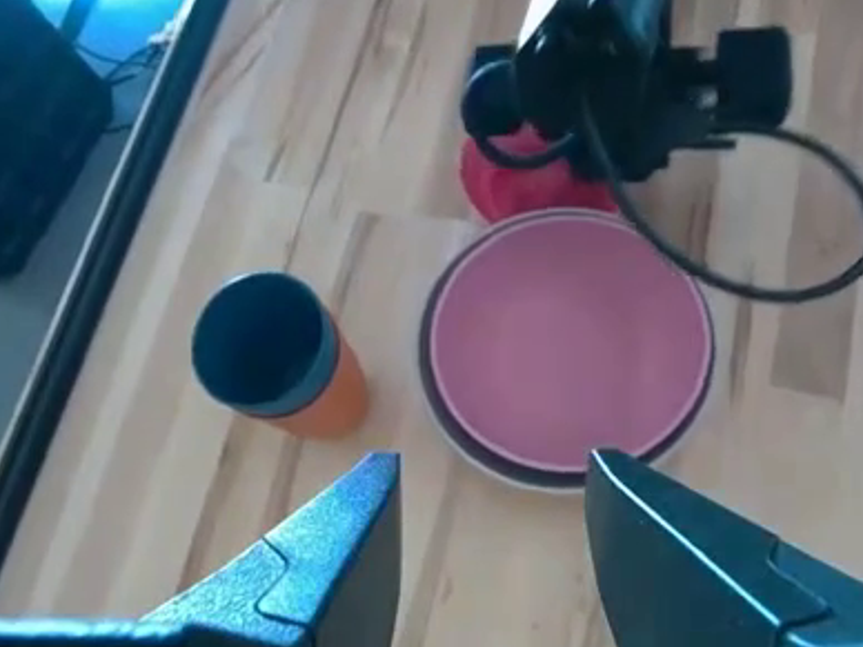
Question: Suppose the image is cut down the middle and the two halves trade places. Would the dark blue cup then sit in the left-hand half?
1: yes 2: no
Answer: 2

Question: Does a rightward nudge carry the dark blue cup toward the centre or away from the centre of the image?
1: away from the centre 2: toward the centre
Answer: 2

